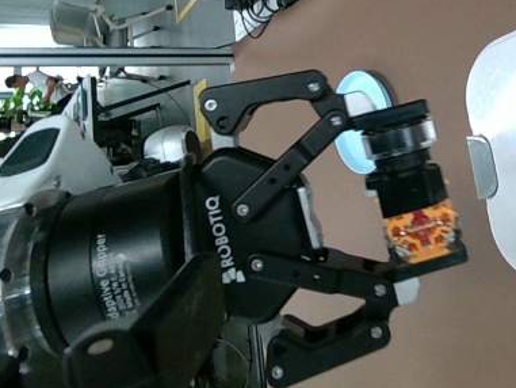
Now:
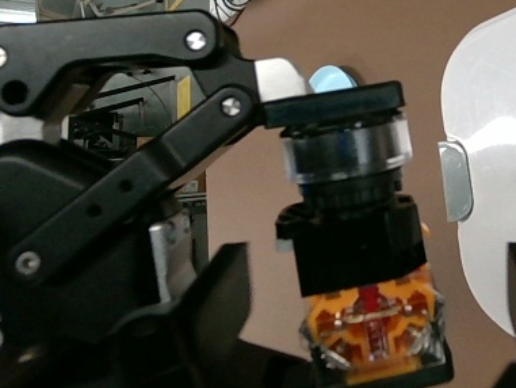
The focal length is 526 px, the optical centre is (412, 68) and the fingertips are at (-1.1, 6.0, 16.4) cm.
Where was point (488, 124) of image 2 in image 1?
[506, 120]
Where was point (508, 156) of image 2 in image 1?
out of view
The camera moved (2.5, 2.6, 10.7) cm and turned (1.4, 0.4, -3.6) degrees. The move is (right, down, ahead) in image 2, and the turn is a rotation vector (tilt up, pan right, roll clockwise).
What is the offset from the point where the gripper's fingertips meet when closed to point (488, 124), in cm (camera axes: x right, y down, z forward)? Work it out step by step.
Same point in image 1: (506, 120)
Lens distortion: small
Corrected for the turn = (506, 120) rotated by (-1.4, -0.4, 3.6) degrees = (499, 139)
Disparity in y = 139 − 124 = 15 px
Pixels from centre = 139 − 68 = 71 px
Depth = (focal length × move down − pixels from centre × move ahead) ÷ disparity = (526 × 2.6 − 71 × 10.7) ÷ 15 = (1367.6 − 759.7) ÷ 15 = 607.9 ÷ 15 = 40.5 cm
Right of the camera = (x − centre x) × depth ÷ focal length = (488 − 412) × 40.5 ÷ 526 = 5.9 cm
Down from the camera = (y − centre y) × depth ÷ focal length = (124 − 68) × 40.5 ÷ 526 = 4.3 cm
Offset = (right, down, depth) − fingertips = (5.9, 4.3, 40.5) − (-1.1, 6.0, 16.4) = (7.0, -1.7, 24.1) cm
Between the fingers? no
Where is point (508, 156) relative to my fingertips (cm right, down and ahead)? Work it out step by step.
Same point in image 1: out of view, so can't triangulate
Estimated depth ≈ 38.9 cm
Right of the camera = (x − centre x) × depth ÷ focal length = (508 − 412) × 38.9 ÷ 526 = 7.1 cm
Down from the camera = (y − centre y) × depth ÷ focal length = (156 − 68) × 38.9 ÷ 526 = 6.5 cm
Offset = (right, down, depth) − fingertips = (7.1, 6.5, 38.9) − (-1.1, 6.0, 16.4) = (8.2, 0.5, 22.5) cm
Between the fingers? no
